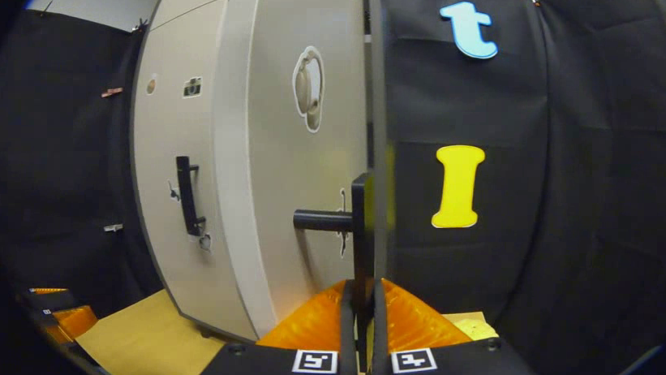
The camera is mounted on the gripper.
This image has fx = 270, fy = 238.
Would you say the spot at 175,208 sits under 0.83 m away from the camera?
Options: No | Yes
Yes
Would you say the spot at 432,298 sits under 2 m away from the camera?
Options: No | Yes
Yes
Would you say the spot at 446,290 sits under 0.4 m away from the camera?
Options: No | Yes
No
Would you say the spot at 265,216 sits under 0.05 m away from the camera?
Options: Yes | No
No
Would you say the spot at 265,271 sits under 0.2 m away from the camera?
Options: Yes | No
Yes
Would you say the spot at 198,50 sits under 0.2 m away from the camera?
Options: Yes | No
No
